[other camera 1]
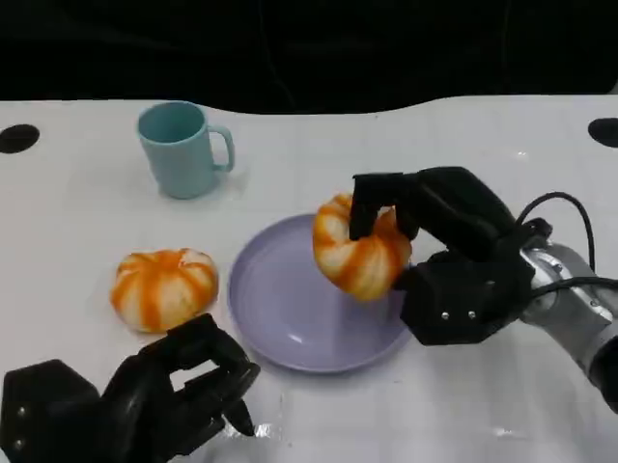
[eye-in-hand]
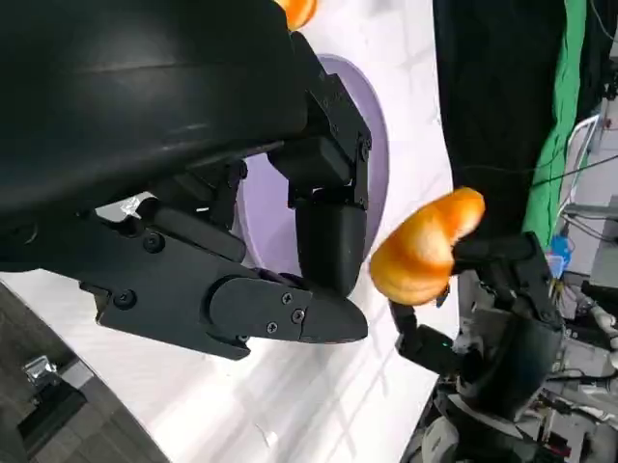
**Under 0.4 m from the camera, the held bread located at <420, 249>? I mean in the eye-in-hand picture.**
yes

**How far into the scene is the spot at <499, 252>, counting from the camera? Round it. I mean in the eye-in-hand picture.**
0.26 m

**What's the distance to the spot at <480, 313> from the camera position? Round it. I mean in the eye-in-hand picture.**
0.28 m

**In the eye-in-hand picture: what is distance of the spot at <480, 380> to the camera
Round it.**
0.26 m

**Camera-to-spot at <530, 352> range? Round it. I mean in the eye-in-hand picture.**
0.24 m

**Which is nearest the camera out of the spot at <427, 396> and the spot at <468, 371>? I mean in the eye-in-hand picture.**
the spot at <468, 371>

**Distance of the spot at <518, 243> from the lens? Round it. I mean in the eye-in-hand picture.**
0.26 m

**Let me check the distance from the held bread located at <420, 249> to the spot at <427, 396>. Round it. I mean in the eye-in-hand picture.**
0.62 m

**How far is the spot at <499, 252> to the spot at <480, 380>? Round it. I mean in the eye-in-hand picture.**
0.09 m

